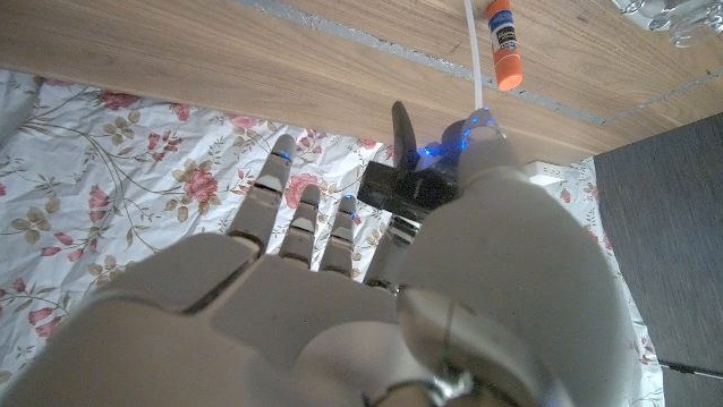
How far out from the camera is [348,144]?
623 millimetres

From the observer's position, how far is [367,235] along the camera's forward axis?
583mm

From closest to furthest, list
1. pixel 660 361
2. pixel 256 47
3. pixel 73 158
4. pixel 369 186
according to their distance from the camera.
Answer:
1. pixel 369 186
2. pixel 256 47
3. pixel 73 158
4. pixel 660 361

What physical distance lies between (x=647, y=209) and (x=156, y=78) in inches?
91.22

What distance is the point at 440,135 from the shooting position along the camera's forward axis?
0.636 metres

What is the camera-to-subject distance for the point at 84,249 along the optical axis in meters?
0.409

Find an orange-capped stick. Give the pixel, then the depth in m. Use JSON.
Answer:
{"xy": [505, 37], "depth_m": 0.307}

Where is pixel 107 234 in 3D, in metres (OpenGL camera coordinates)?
(-0.418, -0.047, -0.423)

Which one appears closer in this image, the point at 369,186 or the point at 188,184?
the point at 369,186

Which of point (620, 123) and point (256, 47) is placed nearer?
point (256, 47)

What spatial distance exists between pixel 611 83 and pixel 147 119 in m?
0.863

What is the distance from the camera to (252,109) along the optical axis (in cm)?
51.4

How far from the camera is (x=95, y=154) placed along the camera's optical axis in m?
0.442

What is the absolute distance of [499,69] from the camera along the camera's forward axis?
0.308 m

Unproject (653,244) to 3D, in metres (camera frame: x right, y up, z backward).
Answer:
(1.721, -0.223, -1.454)

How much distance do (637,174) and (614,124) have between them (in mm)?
1422

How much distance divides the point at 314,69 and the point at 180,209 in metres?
0.331

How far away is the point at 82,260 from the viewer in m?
0.405
